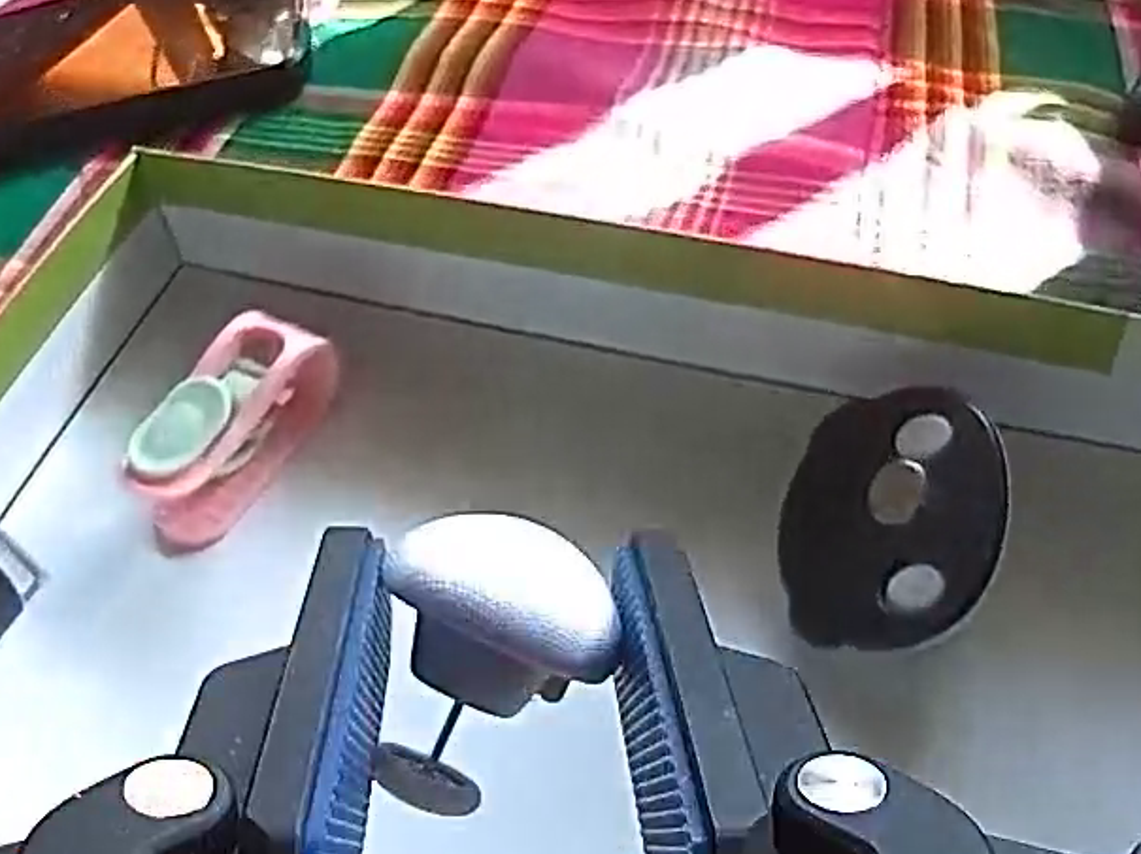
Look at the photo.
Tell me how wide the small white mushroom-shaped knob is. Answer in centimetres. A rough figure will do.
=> 2 cm.
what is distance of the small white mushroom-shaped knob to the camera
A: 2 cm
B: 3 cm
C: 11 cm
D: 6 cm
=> C
